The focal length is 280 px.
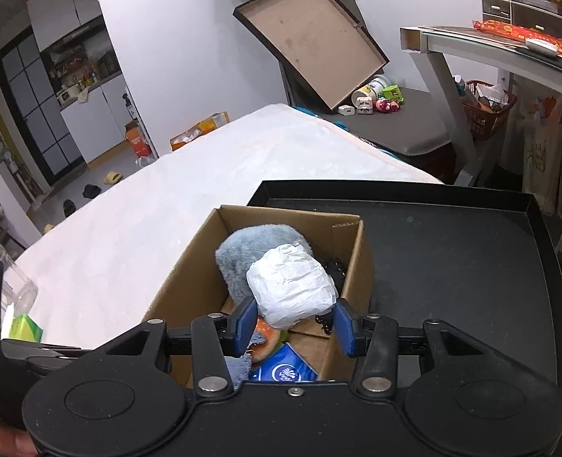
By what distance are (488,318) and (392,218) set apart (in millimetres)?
175

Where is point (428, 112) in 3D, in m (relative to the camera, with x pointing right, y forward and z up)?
(0.385, 0.618, 0.311)

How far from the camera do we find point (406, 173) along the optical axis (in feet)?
1.271

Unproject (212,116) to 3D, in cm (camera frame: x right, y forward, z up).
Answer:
(-39.2, 146.0, 63.5)

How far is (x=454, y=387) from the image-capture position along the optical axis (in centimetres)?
4.7

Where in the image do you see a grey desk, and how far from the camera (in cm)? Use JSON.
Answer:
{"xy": [476, 41], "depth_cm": 22.0}

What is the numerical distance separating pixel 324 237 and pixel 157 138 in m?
1.483

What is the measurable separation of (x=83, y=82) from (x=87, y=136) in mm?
582

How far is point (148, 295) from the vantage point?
0.343 m

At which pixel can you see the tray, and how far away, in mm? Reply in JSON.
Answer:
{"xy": [457, 259], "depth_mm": 271}

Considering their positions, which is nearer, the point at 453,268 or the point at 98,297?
the point at 453,268

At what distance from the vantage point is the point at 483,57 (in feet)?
0.743

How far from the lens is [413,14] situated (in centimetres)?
60.9

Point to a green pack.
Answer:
[24, 326]

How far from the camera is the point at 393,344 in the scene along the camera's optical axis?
72mm

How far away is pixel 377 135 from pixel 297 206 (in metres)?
0.298

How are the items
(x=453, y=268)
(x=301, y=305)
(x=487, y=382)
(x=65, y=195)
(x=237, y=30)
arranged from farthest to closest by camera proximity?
(x=65, y=195) > (x=237, y=30) > (x=453, y=268) > (x=301, y=305) > (x=487, y=382)

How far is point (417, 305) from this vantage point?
0.250 metres

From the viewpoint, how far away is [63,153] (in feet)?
7.552

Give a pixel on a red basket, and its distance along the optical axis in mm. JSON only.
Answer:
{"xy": [487, 105], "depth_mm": 472}

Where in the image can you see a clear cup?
(15,285)

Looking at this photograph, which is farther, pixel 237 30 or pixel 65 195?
pixel 65 195

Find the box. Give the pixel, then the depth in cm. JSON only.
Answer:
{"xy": [184, 266], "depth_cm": 23.5}
